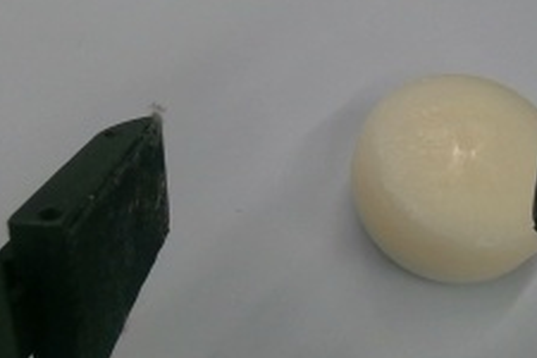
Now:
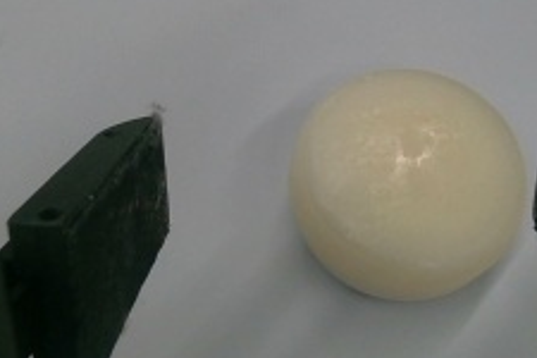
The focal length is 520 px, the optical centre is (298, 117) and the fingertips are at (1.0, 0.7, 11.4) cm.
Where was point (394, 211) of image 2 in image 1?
[453, 196]
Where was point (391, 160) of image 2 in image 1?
[448, 152]
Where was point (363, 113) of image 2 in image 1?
[422, 110]
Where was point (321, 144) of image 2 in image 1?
[384, 136]
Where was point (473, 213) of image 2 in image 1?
[523, 201]
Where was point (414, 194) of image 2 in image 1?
[470, 182]
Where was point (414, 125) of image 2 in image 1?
[467, 122]
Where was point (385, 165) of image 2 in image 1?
[443, 156]
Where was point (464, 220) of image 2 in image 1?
[515, 207]
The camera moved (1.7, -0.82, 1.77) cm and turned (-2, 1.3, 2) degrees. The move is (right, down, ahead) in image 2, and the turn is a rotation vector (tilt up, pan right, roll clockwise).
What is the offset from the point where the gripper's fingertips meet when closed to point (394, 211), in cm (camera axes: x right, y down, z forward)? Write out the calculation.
Same point in image 1: (453, 196)
Lens distortion: small
With the camera's turn undone = (453, 196) rotated by (2, -1.3, -2) degrees = (442, 172)
Shift in x = 442 - 394 = 48 px
Pixels from centre = 442 - 298 = 144 px
Depth = (focal length × move right - pixels from centre × move ahead) / shift = (520 × 1.7 - 144 × 1.77) / 48 = (884 - 254.88) / 48 = 629.12 / 48 = 13.1 cm
Right of the camera = (x - centre x) × depth / focal length = (394 - 298) × 13.1 / 520 = 2.4 cm
Down from the camera = (y - centre y) × depth / focal length = (211 - 117) × 13.1 / 520 = 2.4 cm
Offset = (right, down, depth) - fingertips = (2.4, 2.4, 13.1) - (1.0, 0.7, 11.4) = (1.4, 1.7, 1.7) cm
Between the fingers? no
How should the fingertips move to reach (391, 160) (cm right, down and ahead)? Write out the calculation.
Same point in image 1: (448, 152)
Lens distortion: small
With the camera's turn undone = (448, 152) rotated by (2, -1.3, -2) degrees = (436, 129)
Shift in x = 436 - 391 = 45 px
Pixels from centre = 436 - 298 = 138 px
Depth = (focal length × move right - pixels from centre × move ahead) / shift = (520 × 1.7 - 138 × 1.77) / 45 = (884 - 244.26) / 45 = 639.74 / 45 = 14.2 cm
Right of the camera = (x - centre x) × depth / focal length = (391 - 298) × 14.2 / 520 = 2.5 cm
Down from the camera = (y - centre y) × depth / focal length = (160 - 117) × 14.2 / 520 = 1.2 cm
Offset = (right, down, depth) - fingertips = (2.5, 1.2, 14.2) - (1.0, 0.7, 11.4) = (1.5, 0.5, 2.8) cm
Between the fingers? no
